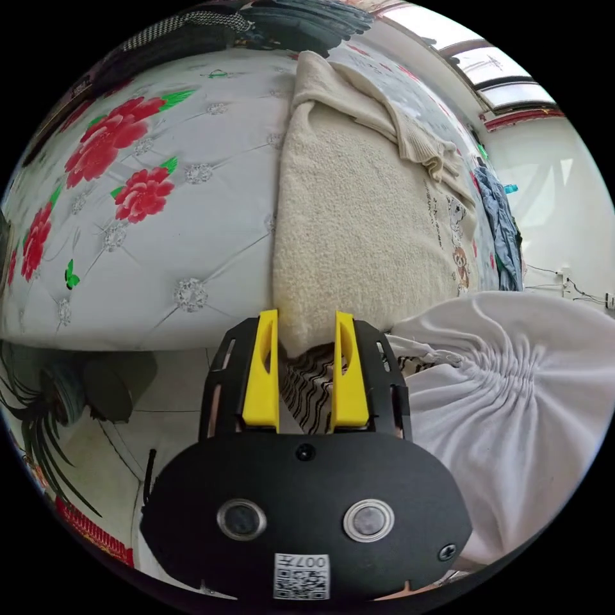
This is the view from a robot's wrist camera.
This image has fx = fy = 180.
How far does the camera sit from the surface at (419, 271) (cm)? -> 28.2 centimeters
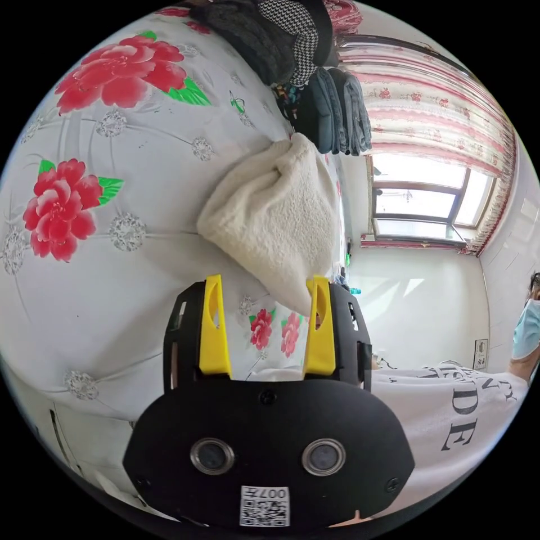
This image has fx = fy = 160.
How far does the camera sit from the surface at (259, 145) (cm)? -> 26.6 centimeters
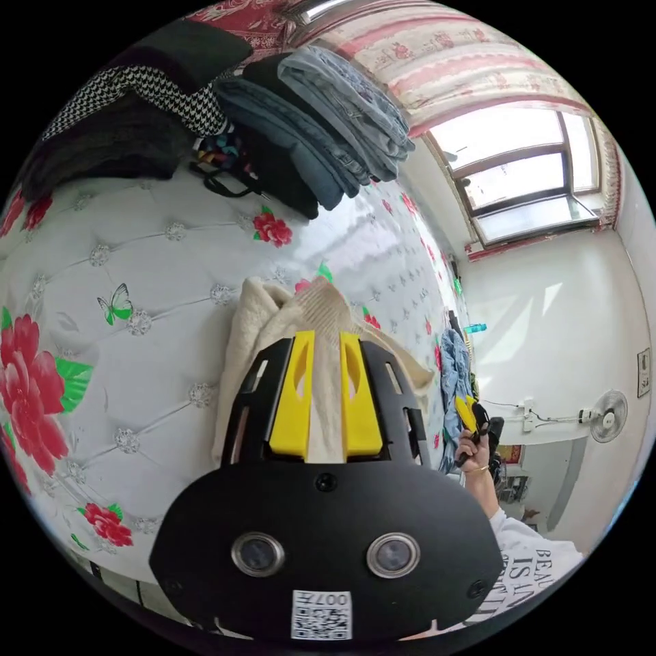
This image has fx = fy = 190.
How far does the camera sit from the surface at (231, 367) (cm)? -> 21.8 centimeters
